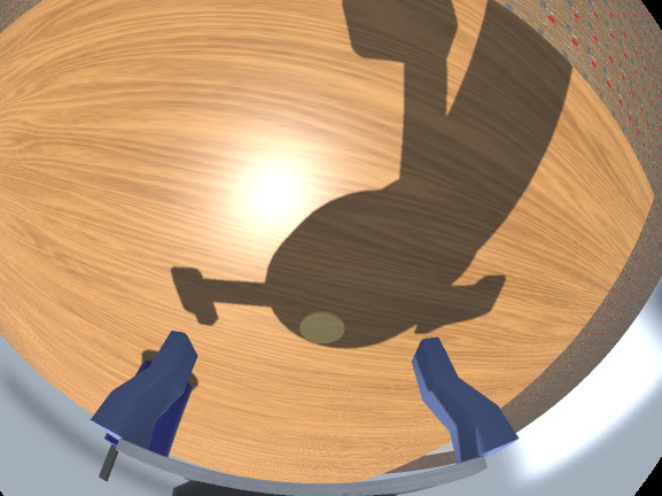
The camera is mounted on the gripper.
<question>hey which is nearer the gripper tips, point (593, 255) or the coin?</question>
<answer>The coin.</answer>
<question>What vertical jog, in the gripper's own frame, puts the fingertips in line with point (211, 200) in centimetres? A rough figure will do. Spell it out.</question>
<answer>Up by seven centimetres.</answer>
<question>What is the distance between the camera and point (511, 284) in centimetres? A rough figure will do. Spell it out.</question>
<answer>Ten centimetres.</answer>
<question>Forward gap along the tool axis between gripper tips and point (211, 200) in centimetres? A rough figure will do. Spell it out.</question>
<answer>Two centimetres.</answer>
